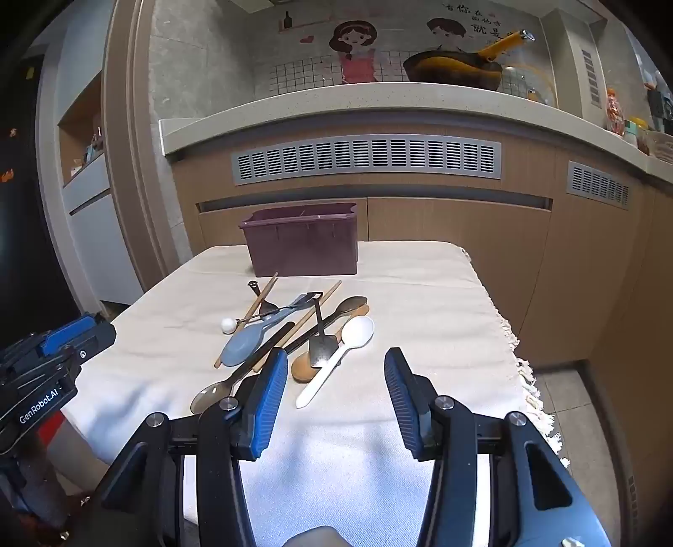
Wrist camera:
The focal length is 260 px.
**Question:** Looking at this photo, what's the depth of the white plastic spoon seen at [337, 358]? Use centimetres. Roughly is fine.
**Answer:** That's 26 cm.

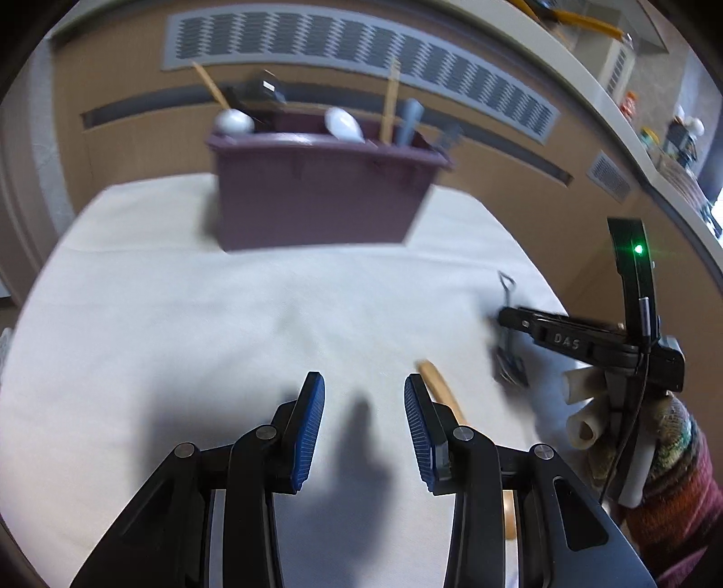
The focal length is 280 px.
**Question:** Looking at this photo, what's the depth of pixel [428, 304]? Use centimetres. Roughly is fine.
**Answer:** That's 23 cm.

